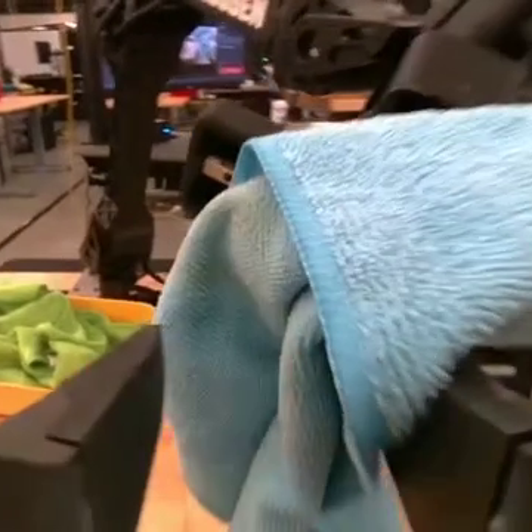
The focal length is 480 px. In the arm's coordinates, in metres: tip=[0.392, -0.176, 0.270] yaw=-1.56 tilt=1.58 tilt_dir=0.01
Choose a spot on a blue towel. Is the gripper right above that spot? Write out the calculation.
Blue towel: at (421, 235)
Spot straight below the gripper: (258, 354)
Offset right in the image ≈ 0.027 m
Offset up in the image ≈ -0.015 m (measured in the arm's xy plane; from this camera angle, the point appears above the landing spot)
Image right, in the arm's axes = (cos(yaw), sin(yaw)) = (cos(-1.56), sin(-1.56)) = (0.011, -1.000)
Image up, in the arm's axes = (-sin(yaw), cos(yaw)) = (1.000, 0.011)
Move = offset right × image right + offset up × image up = 0.027 × (0.011, -1.000) + (-0.015) × (1.000, 0.011) = (-0.015, -0.027) m
Goal = tip + move = (0.392, -0.176) + (-0.015, -0.027) = (0.377, -0.203) m
Length of the move = √((-0.015)² + (-0.027)²) = 0.031 m
Lined up (within 0.02 m)? 0.031 ≥ 0.02, so no
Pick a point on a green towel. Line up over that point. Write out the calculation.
Green towel: at (48, 339)
Spot straight below the gripper: (258, 354)
Offset right in the image ≈ -0.179 m
Offset up in the image ≈ 0.342 m
Image right, in the arm's axes = (cos(yaw), sin(yaw)) = (cos(-1.56), sin(-1.56)) = (0.011, -1.000)
Image up, in the arm's axes = (-sin(yaw), cos(yaw)) = (1.000, 0.011)
Move = offset right × image right + offset up × image up = -0.179 × (0.011, -1.000) + 0.342 × (1.000, 0.011) = (0.340, 0.183) m
Goal = tip + move = (0.392, -0.176) + (0.340, 0.183) = (0.732, 0.007) m
Length of the move = √(0.340² + 0.183²) = 0.386 m
Lined up before moving (within 0.02 m)? 0.386 ≥ 0.02, so no
